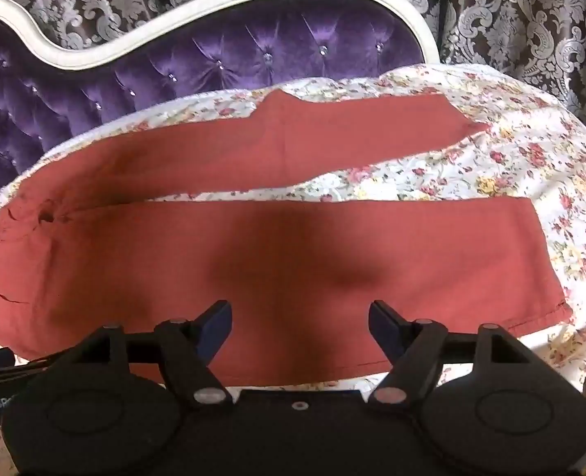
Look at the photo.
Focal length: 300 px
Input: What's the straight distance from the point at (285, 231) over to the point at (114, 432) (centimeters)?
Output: A string stretched from the point at (285, 231) to the point at (114, 432) would measure 24.3 centimeters.
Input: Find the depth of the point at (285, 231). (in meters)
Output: The camera is separated from the point at (285, 231) by 0.279 meters.
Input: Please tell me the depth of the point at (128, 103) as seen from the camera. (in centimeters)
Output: The camera is separated from the point at (128, 103) by 52.1 centimeters.
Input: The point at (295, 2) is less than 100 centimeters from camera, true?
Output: Yes
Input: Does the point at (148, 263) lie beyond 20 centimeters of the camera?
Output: Yes
